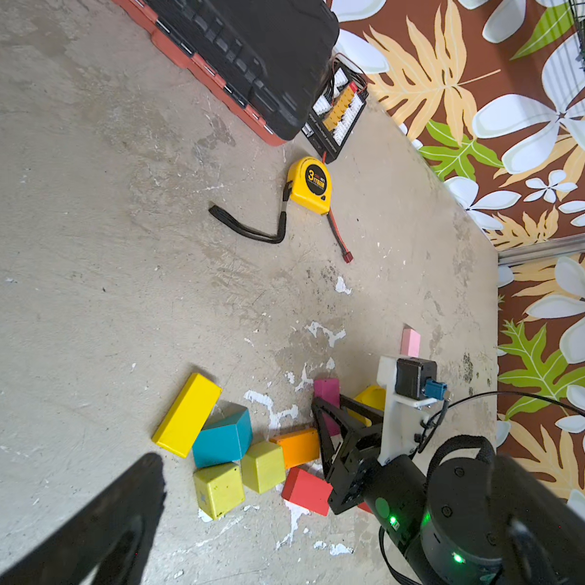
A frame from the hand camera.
Input: Imagine someone sliding the yellow brick at [176, 435] over to the orange block at [300, 443]. Right or left, in the image?
a) left
b) right
Output: b) right
Input: How do I get the orange block at [300, 443] to the location of the teal block at [225, 437]? Answer in camera directions: left/right, up/down, forward/back.
a) left by 6 centimeters, then up by 3 centimeters, then back by 6 centimeters
b) right by 6 centimeters, then down by 3 centimeters, then back by 6 centimeters
c) left by 6 centimeters, then down by 3 centimeters, then back by 6 centimeters
d) right by 6 centimeters, then up by 3 centimeters, then back by 6 centimeters
Output: a) left by 6 centimeters, then up by 3 centimeters, then back by 6 centimeters
Input: Is the yellow brick at [176, 435] narrow enough for fingers limited to a 2 centimeters opening?
a) Yes
b) No
Output: b) No
